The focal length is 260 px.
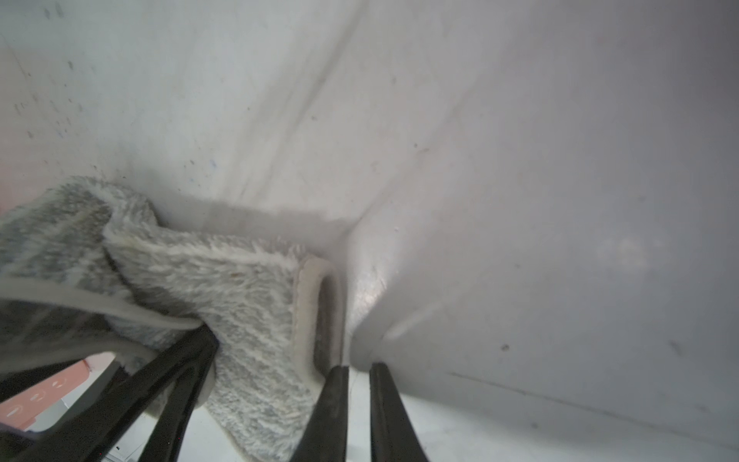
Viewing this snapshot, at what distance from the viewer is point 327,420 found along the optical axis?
2.67 inches

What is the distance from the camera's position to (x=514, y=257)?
0.062 metres

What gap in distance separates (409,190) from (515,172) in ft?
0.079

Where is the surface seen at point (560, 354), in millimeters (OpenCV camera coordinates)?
(51, 29, 66)

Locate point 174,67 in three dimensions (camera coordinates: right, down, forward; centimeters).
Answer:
(-6.2, -5.0, 8.6)

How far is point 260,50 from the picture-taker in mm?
71

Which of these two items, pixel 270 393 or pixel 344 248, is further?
pixel 270 393

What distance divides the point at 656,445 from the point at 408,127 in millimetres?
94

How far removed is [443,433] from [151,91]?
0.509ft

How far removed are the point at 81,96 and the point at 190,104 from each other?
0.239 ft

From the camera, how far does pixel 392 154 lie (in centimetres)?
6.6

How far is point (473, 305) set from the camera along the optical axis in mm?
71

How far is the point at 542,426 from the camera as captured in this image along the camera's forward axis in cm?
7.4

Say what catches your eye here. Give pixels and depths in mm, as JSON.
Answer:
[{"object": "hem", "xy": [316, 351], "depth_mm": 98}]

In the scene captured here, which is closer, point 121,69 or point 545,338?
point 545,338

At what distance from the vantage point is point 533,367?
0.070 meters

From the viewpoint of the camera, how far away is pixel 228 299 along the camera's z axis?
98 mm

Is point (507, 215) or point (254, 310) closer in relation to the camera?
point (507, 215)
